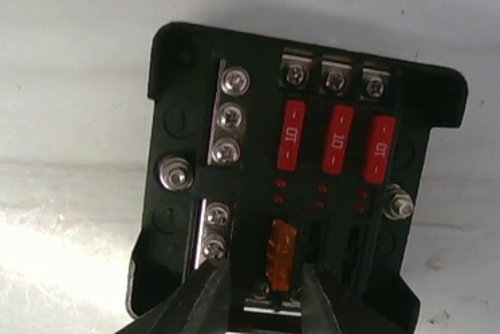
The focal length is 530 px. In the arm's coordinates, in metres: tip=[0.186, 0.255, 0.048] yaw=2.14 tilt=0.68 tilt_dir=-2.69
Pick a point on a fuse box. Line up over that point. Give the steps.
Fuse box: pixel (178, 71)
Where the gripper would land: (252, 258)
Offset right in the picture ≈ -0.020 m
Offset up in the picture ≈ 0.056 m
Picture right, in the arm's axes = (cos(yaw), sin(yaw)) = (cos(2.14), sin(2.14)) = (-0.539, 0.842)
Picture up, in the arm's axes = (-sin(yaw), cos(yaw)) = (-0.842, -0.539)
Move = offset right × picture right + offset up × picture up = -0.020 × (-0.539, 0.842) + 0.056 × (-0.842, -0.539) = (-0.036, -0.047) m
Target = tip + move = (0.186, 0.255) + (-0.036, -0.047) = (0.150, 0.208) m
Distance to move = √((-0.036)² + (-0.047)²) = 0.059 m
Lined up already (within 0.02 m)? 0.059 ≥ 0.02, so no
